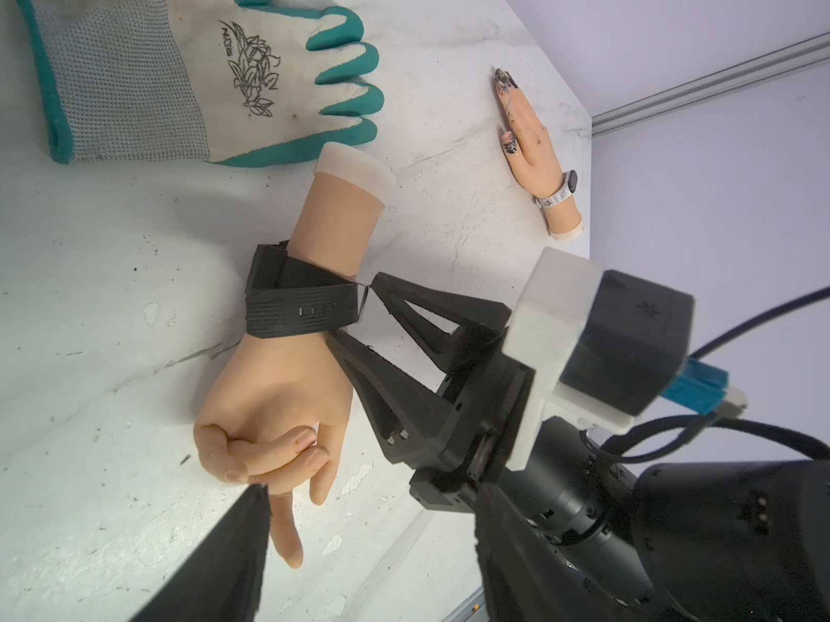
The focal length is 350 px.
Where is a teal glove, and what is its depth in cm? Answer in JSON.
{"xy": [230, 83], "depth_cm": 21.1}
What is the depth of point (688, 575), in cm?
13.2
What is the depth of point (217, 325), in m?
0.22
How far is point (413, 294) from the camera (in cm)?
20.2
